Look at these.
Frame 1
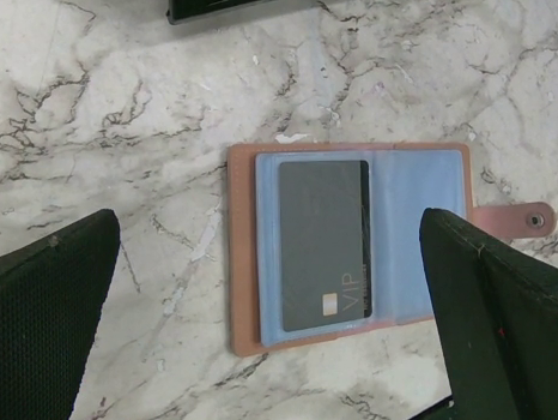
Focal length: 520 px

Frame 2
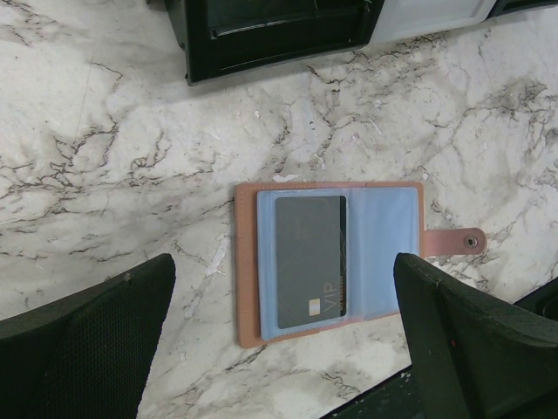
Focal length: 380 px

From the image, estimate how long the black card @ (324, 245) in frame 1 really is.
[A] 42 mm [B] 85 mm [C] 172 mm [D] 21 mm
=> B
